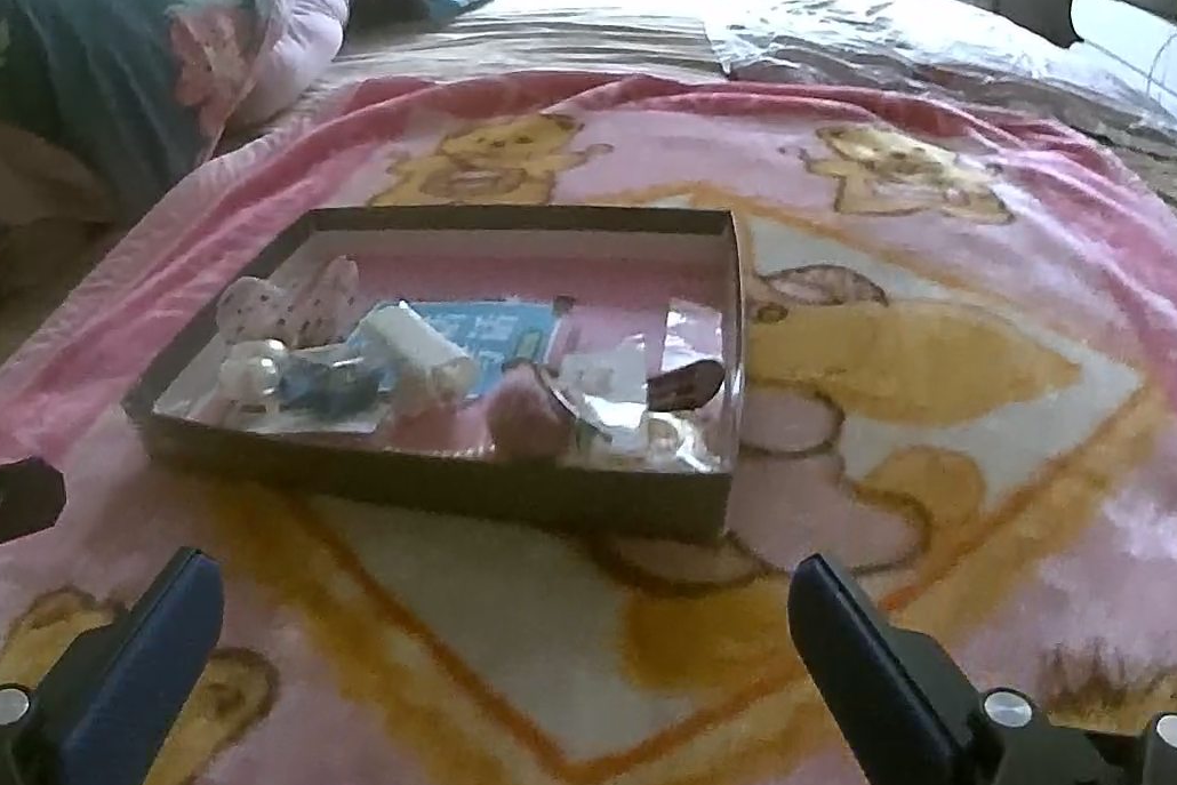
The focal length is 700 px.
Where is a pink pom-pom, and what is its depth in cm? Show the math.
Position in the image: (527, 425)
Opposite edges: (529, 365), (529, 459)
Apparent size = 459 - 365 = 94 px
Physical size: about 3.7 cm
Distance from the camera = focal length * physical size / apparent size = 700 * 3.7 / 94 = 27.6 cm
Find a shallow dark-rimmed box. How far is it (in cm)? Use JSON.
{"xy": [610, 255], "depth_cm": 45.2}
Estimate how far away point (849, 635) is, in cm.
8.9
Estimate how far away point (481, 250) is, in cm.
47.6
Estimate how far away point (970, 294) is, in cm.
38.3
